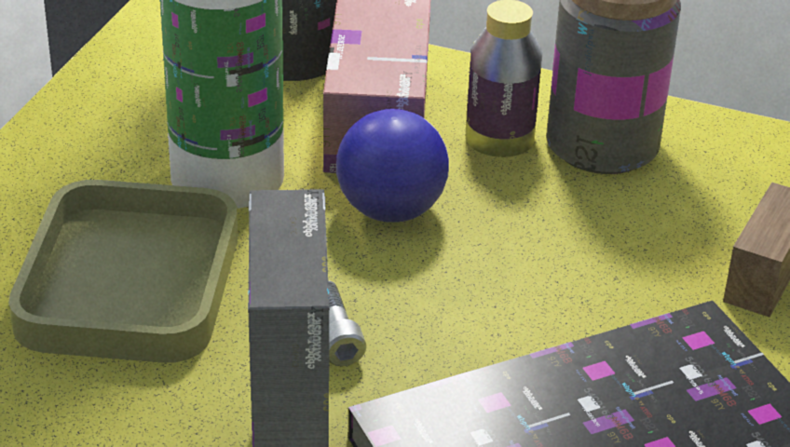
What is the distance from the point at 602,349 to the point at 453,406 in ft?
0.329

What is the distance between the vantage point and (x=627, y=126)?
1119mm

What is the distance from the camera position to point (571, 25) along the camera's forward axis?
42.99 inches

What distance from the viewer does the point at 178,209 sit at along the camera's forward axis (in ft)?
3.575

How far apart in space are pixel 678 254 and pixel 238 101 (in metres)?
0.297

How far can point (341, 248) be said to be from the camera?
107.5 centimetres

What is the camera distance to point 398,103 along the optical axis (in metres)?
1.104

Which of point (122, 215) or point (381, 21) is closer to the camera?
point (122, 215)

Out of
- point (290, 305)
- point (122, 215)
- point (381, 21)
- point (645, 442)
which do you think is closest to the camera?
point (290, 305)

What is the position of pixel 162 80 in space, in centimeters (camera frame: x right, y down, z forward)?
(-16.9, -10.4, 122.7)

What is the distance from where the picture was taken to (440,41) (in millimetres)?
1692

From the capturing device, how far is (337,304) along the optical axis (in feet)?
3.290

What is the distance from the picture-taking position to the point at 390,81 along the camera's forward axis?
1114 millimetres

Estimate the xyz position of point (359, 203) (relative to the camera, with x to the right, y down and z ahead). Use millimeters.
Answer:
(-23, -13, 1070)

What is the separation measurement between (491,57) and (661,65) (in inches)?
4.42

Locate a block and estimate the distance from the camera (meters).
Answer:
(762, 255), 1.011 meters

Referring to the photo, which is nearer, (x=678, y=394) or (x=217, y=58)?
(x=678, y=394)

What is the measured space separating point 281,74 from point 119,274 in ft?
0.541

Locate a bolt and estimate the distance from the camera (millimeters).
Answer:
(343, 332), 972 millimeters
